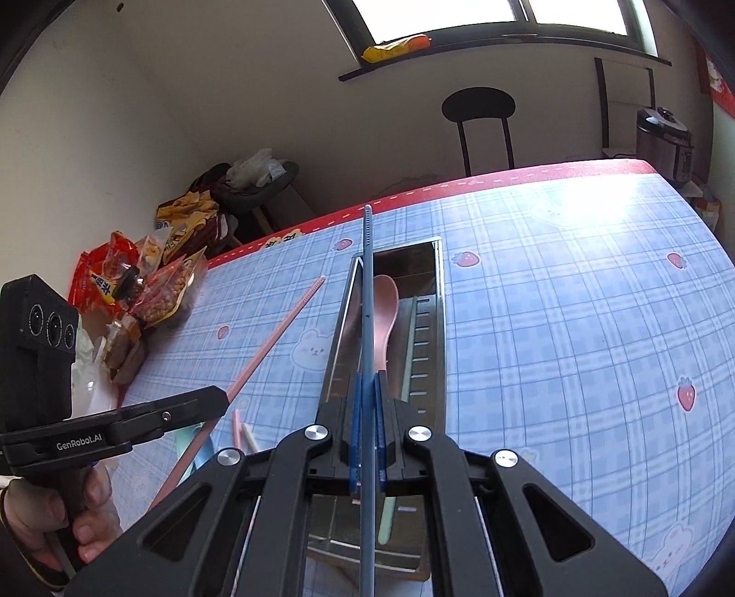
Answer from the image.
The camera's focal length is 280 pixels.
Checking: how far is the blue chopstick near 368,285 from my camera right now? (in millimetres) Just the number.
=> 154
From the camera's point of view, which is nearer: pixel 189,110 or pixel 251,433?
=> pixel 251,433
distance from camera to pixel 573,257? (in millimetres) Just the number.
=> 234
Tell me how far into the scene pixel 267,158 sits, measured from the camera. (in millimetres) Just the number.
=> 909
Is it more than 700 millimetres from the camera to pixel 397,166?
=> yep
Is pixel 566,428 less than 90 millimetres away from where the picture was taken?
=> nope
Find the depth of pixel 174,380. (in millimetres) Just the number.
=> 377
